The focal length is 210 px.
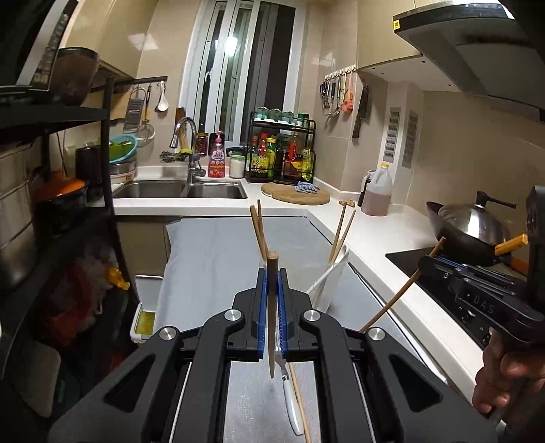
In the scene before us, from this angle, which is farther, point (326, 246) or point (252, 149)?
point (252, 149)

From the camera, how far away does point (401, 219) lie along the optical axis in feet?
3.05

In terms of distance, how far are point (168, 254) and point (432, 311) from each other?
3.105 feet

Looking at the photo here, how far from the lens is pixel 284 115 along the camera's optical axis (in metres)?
1.14

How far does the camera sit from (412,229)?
2.645 ft

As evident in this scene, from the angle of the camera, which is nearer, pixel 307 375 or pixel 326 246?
pixel 307 375

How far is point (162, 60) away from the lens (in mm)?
892

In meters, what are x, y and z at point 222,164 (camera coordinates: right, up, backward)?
(-0.311, 0.349, -1.226)

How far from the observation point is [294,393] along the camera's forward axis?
0.24 meters

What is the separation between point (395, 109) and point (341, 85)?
12.47 inches

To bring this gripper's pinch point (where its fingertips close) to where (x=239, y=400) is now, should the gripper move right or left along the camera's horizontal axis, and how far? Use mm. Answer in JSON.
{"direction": "left", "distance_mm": 49}

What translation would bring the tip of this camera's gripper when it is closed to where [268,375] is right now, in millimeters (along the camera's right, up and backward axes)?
(-7, -214, -141)

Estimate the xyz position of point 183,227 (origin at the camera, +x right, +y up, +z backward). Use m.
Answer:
(-0.323, -0.021, -0.706)

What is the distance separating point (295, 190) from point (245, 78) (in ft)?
2.87

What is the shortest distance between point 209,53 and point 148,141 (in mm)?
749

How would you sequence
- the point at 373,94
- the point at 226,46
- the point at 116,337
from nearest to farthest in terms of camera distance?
1. the point at 116,337
2. the point at 373,94
3. the point at 226,46

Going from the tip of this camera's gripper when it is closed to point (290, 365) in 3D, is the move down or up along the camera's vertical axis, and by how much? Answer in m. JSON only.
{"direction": "down", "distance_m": 0.207}

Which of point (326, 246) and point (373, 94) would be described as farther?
point (373, 94)

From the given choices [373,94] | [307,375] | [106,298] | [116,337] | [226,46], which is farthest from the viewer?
[226,46]

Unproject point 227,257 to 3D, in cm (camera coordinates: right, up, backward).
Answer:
(-12.9, -10.0, -57.7)

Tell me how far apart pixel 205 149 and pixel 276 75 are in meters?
0.73

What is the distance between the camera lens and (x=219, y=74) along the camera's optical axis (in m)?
1.13

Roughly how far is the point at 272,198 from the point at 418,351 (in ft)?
2.71

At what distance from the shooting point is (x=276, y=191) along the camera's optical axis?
1020 mm

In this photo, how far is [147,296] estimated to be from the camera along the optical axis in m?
0.84

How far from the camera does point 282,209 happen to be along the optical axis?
86.8 centimetres

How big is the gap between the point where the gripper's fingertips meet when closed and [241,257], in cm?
46.6
